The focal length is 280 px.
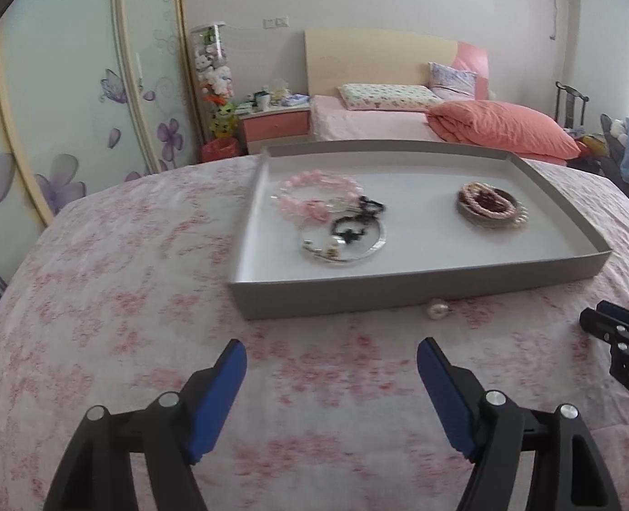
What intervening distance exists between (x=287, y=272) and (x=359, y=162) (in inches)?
6.87

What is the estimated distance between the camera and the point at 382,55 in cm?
161.3

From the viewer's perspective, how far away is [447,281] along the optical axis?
0.15 metres

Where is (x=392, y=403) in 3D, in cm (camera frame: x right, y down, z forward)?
(4.0, 7.6, 12.5)

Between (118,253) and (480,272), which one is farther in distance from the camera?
(118,253)

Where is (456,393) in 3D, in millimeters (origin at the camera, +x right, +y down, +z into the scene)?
(43, 42, 70)

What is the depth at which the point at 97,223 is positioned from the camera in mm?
291

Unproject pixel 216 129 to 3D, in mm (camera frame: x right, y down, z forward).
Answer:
(-719, -920, 1805)

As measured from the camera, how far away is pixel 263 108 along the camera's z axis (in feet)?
5.49

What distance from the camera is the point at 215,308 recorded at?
0.590 feet

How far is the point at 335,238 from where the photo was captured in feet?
0.68

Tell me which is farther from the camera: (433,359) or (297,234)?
(297,234)

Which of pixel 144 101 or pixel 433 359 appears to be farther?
pixel 144 101

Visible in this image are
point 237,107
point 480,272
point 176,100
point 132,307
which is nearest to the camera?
point 480,272

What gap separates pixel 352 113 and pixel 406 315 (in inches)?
62.03

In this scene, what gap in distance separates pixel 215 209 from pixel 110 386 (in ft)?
0.64

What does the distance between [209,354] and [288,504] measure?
98mm

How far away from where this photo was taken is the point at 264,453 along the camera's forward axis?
0.11 metres

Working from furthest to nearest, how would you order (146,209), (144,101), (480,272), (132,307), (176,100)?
(176,100) > (144,101) > (146,209) > (132,307) > (480,272)

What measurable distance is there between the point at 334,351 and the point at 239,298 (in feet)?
0.20

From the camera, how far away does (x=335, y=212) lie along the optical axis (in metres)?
0.24

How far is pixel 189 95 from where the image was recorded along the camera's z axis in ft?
5.53

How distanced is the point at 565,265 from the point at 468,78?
2.23 meters
